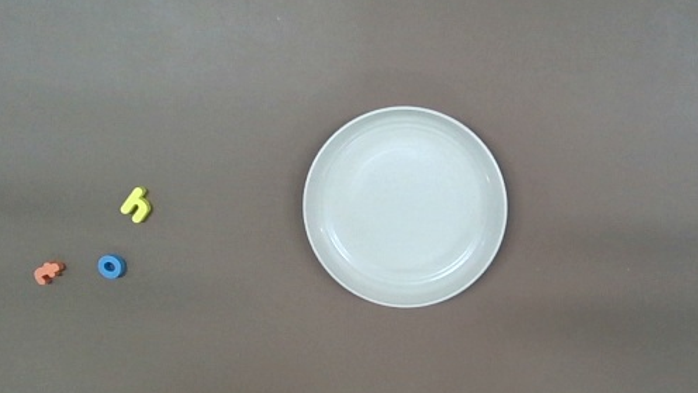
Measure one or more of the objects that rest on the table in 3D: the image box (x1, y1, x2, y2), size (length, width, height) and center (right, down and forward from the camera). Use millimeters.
1. white plate: [303, 107, 507, 307]; [194, 192, 18]; [56, 13, 541] mm

